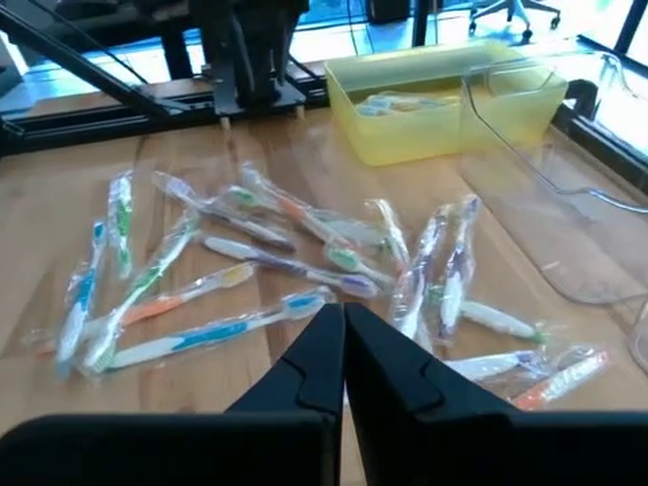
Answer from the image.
the spot at pixel [412, 135] camera range ... 49.3 cm
the spot at pixel [613, 321] depth from viewpoint ... 34.2 cm
the spot at pixel [280, 57] distance to camera ... 58.2 cm
real distance the spot at pixel [393, 313] to the spot at pixel [323, 73] ... 48.5 cm
the spot at pixel [613, 321] → the spot at pixel [280, 57] length ... 48.2 cm
Euclidean distance the spot at pixel [272, 180] to the spot at pixel [412, 135] ... 16.6 cm
the spot at pixel [393, 313] distance from viewpoint ... 32.9 cm
depth offset the spot at pixel [323, 73] relative to the spot at pixel [272, 180] ... 18.9 cm
